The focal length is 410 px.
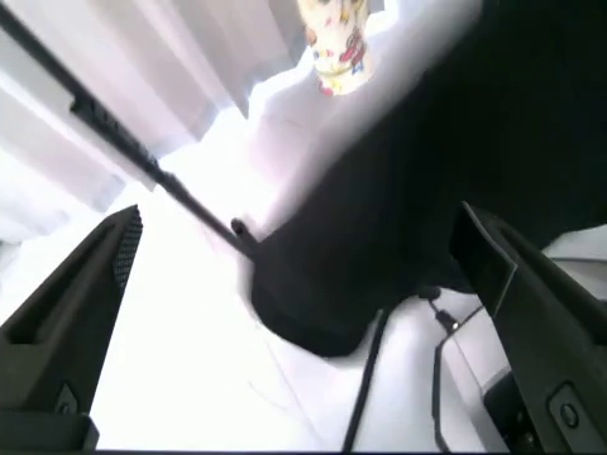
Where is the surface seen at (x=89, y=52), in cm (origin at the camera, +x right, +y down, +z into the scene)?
(-56.5, -46.4, 103.3)

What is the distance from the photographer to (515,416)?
0.70m

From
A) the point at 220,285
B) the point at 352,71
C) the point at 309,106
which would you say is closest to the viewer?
the point at 352,71

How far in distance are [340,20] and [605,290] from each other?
62.8cm

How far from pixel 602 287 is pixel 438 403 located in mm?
341

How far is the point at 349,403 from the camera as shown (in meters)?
0.97

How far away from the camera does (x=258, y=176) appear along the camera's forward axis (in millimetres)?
1275

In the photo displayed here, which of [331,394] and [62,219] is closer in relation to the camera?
[331,394]

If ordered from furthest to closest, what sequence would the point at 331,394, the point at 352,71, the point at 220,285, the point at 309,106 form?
the point at 309,106 → the point at 220,285 → the point at 331,394 → the point at 352,71

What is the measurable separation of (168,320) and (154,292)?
101 mm

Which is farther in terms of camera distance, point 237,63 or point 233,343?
point 237,63

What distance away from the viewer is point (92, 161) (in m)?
1.26

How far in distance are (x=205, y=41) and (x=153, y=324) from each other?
842 mm

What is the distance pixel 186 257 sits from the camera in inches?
47.94

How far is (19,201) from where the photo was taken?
121.9cm

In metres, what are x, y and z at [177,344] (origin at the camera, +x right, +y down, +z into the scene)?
(-0.351, 0.327, 1.117)

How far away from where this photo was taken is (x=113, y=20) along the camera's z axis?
3.305 ft

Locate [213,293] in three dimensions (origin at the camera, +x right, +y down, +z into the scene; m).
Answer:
(-0.258, 0.190, 1.155)

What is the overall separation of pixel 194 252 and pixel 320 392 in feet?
1.77

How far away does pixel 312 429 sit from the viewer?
3.171ft

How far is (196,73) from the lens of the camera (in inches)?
49.25
